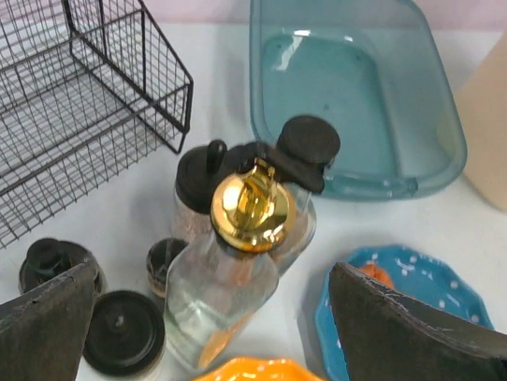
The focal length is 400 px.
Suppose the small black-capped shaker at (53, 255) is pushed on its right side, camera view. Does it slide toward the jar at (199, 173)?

no

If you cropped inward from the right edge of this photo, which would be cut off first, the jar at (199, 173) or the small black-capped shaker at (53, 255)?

the jar

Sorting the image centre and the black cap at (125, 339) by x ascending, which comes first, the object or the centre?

the object

